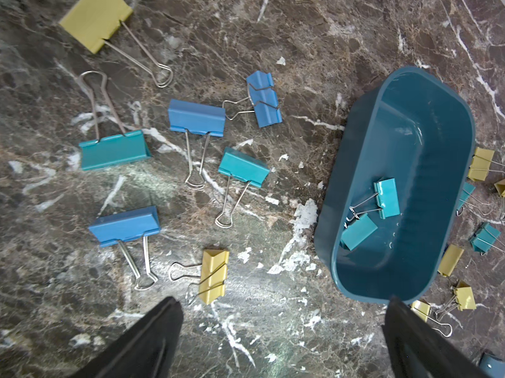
> Advance the TCP 320 millimetres along its approach direction: would it remain short of the mustard yellow binder clip at [93, 19]?
no
> Would the tool's pointing direction hit within 30 millimetres of the teal binder clip at [240, 167]?
no
> In which lateral direction, left or right, does the mustard yellow binder clip at [93, 19] sit relative to the gripper?
left
> In this wrist-cam shot, should you move up or down to point straight at the mustard yellow binder clip at [93, 19]?
up
